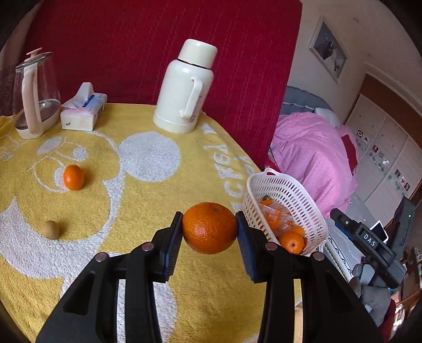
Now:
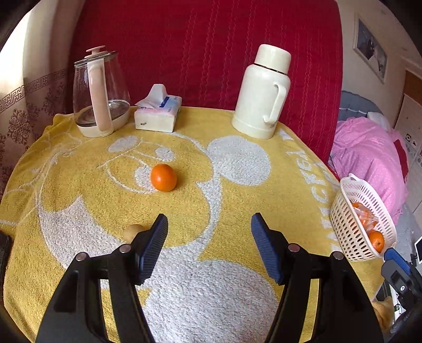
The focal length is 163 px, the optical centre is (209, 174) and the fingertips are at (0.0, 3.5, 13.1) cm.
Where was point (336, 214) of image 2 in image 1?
[245, 211]
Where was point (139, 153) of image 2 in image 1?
[59, 154]
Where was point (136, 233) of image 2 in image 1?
[50, 229]
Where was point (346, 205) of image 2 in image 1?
[252, 203]
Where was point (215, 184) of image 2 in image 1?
[118, 182]
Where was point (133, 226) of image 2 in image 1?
[47, 222]
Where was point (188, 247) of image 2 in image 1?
[90, 241]
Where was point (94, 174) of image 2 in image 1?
[24, 176]
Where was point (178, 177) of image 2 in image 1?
[86, 176]
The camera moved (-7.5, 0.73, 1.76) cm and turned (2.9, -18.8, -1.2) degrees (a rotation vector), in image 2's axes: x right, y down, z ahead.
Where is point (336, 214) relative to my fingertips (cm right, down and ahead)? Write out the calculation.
Same point in image 1: (245, 211)
Lens distortion: too large to triangulate
Depth by eye ≈ 20.6 cm
Right of the camera ≈ 21.3 cm
Down from the camera ≈ 6.8 cm
From the fingertips = (right, down, depth) − fingertips = (21.3, 6.8, 20.6) − (0.0, 3.5, 13.1) = (21.3, 3.3, 7.5) cm
If I closed now, would that point be between the fingertips? no
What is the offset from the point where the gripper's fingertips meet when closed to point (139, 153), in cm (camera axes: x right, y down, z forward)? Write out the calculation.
Same point in image 1: (59, 154)
Lens distortion: too large to triangulate
Depth by eye ≈ 27.3 cm
Right of the camera ≈ -12.7 cm
Down from the camera ≈ -3.8 cm
From the fingertips = (right, down, depth) − fingertips = (-12.7, -3.8, 27.3) − (0.0, 3.5, 13.1) = (-12.7, -7.3, 14.2) cm
If I closed now, would that point be between the fingertips? no
